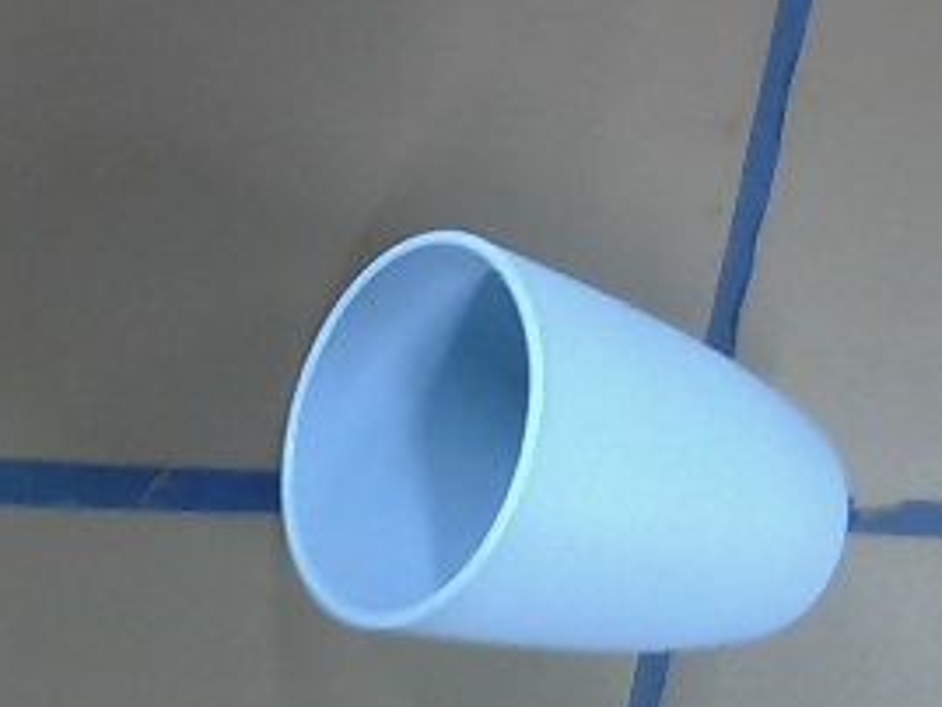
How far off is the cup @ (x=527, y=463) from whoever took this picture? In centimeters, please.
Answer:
Relative to the camera, the cup @ (x=527, y=463) sits at a depth of 29.4 cm.
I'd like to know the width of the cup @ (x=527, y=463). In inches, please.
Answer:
The breadth of the cup @ (x=527, y=463) is about 2.8 in.
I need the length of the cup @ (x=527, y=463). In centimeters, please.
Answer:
At full length, the cup @ (x=527, y=463) measures close to 12.4 cm.
